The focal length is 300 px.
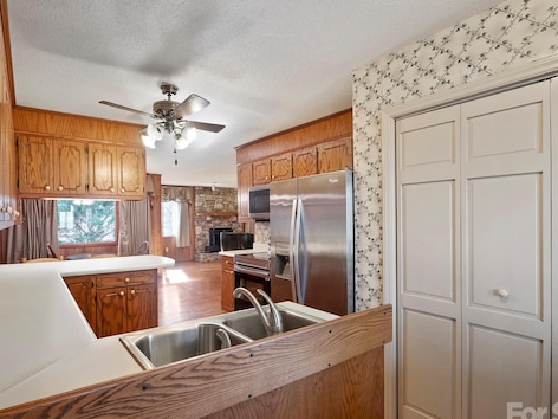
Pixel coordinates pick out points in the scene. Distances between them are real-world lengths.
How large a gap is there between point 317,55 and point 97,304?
2.59 meters

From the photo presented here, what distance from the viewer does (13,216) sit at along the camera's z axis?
145 centimetres

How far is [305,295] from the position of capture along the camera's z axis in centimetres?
258

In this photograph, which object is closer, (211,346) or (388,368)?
(211,346)

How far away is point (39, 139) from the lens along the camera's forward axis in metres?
2.79

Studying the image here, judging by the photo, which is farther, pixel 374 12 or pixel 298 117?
pixel 298 117

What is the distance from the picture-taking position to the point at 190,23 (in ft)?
5.33

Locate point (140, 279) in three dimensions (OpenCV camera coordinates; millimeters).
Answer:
(-1312, 662, 2673)

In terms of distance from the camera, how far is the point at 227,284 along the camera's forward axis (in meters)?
4.26

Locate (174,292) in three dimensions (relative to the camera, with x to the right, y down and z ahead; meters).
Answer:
(-1.90, 1.50, 5.18)

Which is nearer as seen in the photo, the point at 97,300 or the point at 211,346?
the point at 211,346

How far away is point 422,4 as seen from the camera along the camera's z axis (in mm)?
1617

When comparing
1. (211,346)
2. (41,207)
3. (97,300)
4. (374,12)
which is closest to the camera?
(211,346)

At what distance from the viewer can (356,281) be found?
2233mm

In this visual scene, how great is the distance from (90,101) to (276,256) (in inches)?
88.6

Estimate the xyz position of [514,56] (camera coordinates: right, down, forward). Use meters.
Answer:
(1.13, -0.74, 1.61)

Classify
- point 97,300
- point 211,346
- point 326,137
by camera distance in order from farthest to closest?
1. point 326,137
2. point 97,300
3. point 211,346

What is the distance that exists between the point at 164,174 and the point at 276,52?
580 centimetres

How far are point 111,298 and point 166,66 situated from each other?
1.96 metres

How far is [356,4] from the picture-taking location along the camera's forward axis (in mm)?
1572

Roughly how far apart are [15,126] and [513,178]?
387 cm

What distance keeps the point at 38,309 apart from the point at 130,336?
700 millimetres

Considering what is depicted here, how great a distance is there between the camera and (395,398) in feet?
6.54
